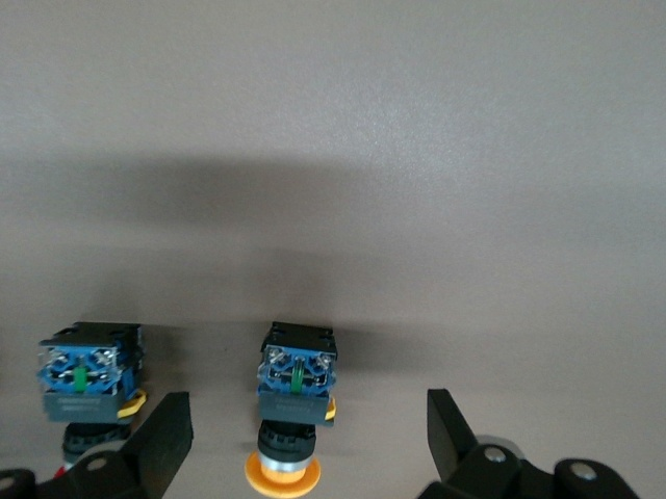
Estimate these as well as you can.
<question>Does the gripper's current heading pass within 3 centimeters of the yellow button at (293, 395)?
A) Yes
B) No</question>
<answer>A)</answer>
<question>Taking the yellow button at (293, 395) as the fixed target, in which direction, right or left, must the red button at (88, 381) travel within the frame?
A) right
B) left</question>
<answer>A)</answer>
